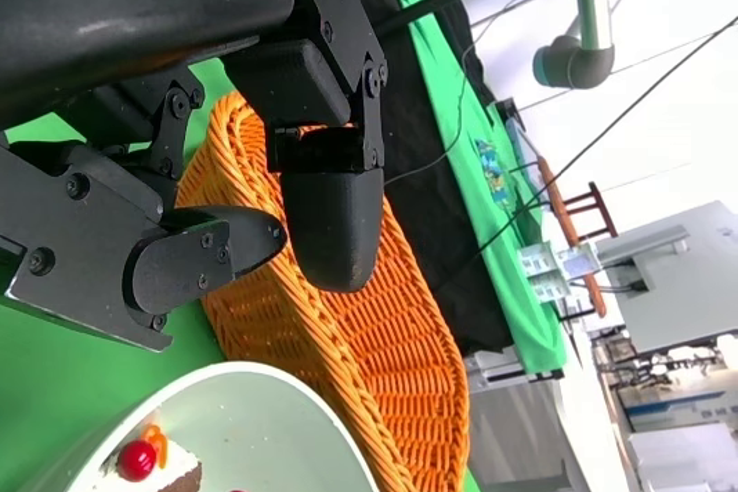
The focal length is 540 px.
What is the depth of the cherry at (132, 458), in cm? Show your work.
Physical size ~ 1.5 cm
Edge pixels: (121, 453), (152, 468)
Size in the image = sqrt((152 - 121)**2 + (468 - 453)**2) = 34 px
Distance from the camera = focal length * physical size / size in the image = 540 * 1.5 / 34 = 23.8 cm
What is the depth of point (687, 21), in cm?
168.1
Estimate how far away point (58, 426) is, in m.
0.241
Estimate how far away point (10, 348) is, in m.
0.236
